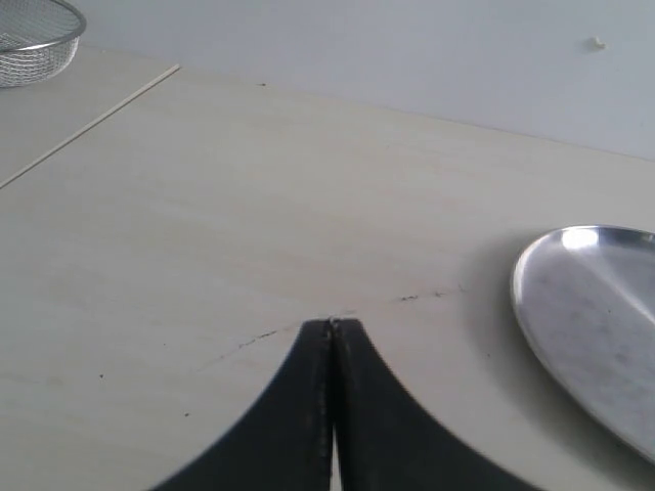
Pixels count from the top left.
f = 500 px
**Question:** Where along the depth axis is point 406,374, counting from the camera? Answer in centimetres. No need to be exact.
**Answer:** Estimated at 32cm.

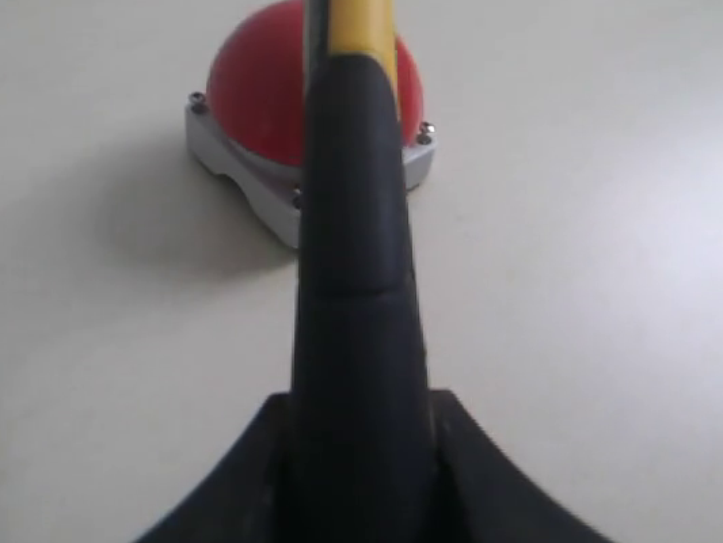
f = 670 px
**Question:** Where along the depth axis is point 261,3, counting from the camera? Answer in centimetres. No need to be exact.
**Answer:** Estimated at 38cm.

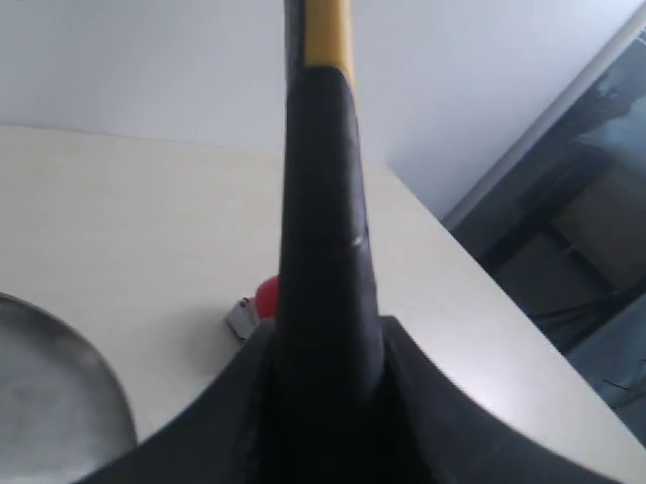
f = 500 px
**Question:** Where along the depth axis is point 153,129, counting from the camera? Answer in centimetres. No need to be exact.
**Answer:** Estimated at 63cm.

